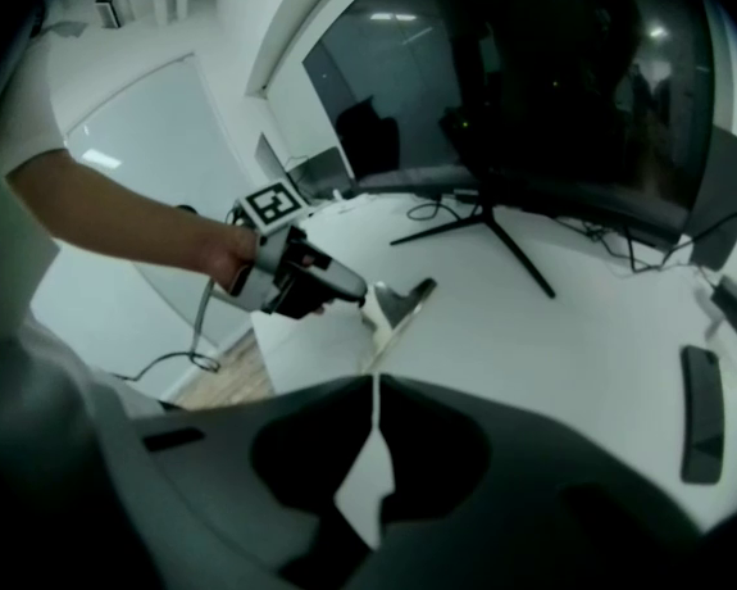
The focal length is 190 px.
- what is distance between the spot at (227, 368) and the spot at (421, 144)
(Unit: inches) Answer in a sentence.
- The actual distance between the spot at (227, 368) and the spot at (421, 144) is close to 78.7 in.
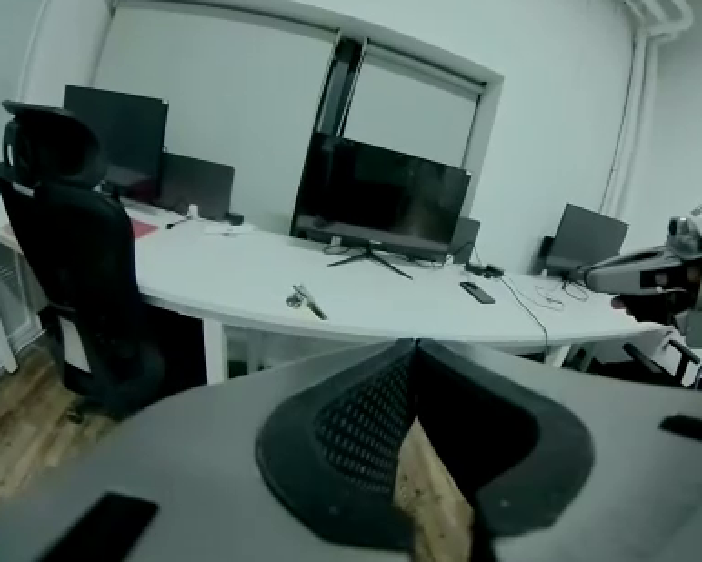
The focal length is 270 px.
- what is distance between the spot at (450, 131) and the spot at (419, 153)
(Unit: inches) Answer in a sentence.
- The actual distance between the spot at (450, 131) and the spot at (419, 153) is close to 8.9 in.
